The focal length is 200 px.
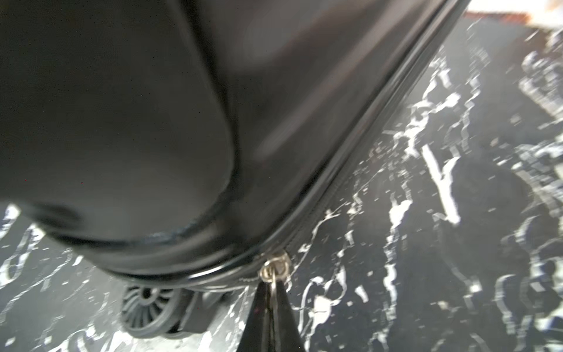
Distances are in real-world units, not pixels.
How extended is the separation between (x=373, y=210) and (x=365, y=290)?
0.222 feet

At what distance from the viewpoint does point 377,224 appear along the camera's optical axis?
0.606ft

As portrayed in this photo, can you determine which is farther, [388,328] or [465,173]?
[465,173]

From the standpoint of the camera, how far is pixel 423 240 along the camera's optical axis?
0.174 m

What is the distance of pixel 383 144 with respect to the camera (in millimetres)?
223

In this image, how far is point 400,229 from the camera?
180mm

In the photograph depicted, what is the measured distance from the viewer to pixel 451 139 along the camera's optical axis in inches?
8.56

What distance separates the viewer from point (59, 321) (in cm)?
17.6

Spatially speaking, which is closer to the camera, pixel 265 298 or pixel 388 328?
pixel 265 298

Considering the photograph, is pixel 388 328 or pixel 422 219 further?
pixel 422 219

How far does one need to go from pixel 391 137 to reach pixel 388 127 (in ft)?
0.045

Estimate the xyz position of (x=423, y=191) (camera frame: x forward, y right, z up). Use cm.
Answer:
(19.4, 14.7, -1.2)

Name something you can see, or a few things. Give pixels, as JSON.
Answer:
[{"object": "suitcase", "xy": [121, 121]}]

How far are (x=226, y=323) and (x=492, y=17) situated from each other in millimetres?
567

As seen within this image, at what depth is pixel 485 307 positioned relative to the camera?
0.489ft

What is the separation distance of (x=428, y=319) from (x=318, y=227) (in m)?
0.102

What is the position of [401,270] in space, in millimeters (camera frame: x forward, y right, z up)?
(165, 107, -73)

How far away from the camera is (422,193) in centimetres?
19.3
